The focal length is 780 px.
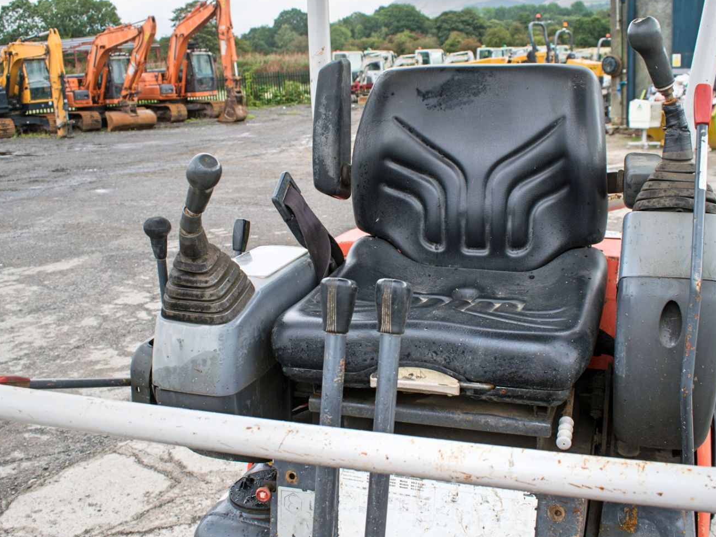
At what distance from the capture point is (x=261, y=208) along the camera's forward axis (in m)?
7.35

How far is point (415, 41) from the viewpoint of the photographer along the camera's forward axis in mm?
35886

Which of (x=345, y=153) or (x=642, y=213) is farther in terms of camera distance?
(x=345, y=153)

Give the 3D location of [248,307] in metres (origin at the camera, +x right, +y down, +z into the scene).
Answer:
(-0.22, 0.08, 1.61)

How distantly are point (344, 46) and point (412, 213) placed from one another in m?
36.9

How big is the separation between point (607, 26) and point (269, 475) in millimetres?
41267

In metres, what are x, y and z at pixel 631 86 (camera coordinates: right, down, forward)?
(4.26, -2.83, 12.09)

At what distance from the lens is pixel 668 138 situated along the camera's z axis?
1485mm

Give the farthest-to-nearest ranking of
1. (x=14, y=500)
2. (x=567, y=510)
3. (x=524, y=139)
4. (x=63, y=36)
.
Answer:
(x=63, y=36), (x=14, y=500), (x=524, y=139), (x=567, y=510)

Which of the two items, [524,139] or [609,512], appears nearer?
[609,512]

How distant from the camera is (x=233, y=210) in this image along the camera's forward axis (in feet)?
23.9

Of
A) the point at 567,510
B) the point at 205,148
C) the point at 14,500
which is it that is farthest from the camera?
the point at 205,148

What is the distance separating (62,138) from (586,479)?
16556mm

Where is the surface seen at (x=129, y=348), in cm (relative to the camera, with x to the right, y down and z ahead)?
(-109, 38, 378)

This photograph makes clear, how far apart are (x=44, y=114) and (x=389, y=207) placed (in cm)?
1681

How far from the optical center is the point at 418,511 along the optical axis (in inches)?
57.7

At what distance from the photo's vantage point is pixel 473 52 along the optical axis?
30.1m

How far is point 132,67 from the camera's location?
1739cm

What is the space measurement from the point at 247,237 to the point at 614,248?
101 centimetres

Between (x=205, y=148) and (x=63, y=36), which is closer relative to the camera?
(x=205, y=148)

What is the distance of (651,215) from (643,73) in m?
12.0

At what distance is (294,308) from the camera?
168 centimetres

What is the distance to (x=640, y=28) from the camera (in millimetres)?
1376
